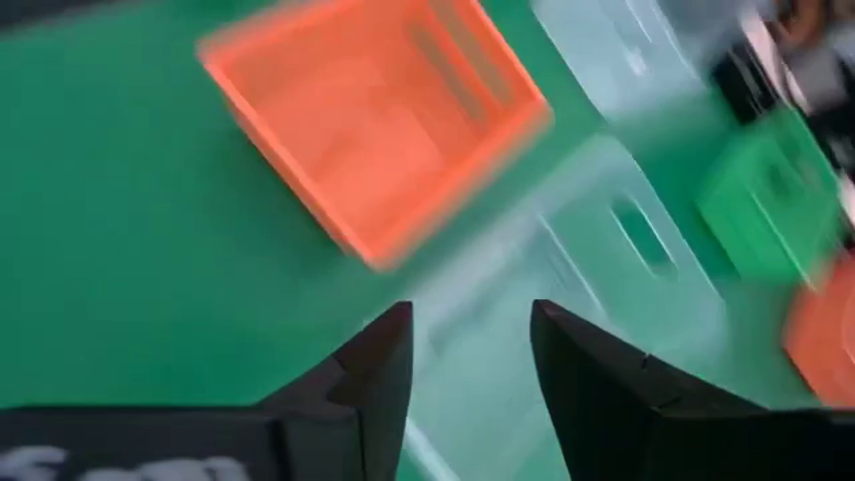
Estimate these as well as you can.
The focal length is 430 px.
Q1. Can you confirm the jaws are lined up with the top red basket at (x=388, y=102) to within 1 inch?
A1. no

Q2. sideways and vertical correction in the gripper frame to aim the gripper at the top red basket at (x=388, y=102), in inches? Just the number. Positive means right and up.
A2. -1.5, 1.7

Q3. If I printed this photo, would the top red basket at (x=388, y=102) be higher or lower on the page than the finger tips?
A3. higher

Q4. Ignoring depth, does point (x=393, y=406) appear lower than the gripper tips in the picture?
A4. yes

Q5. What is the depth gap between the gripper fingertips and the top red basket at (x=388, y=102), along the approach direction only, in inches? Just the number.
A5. 7.7

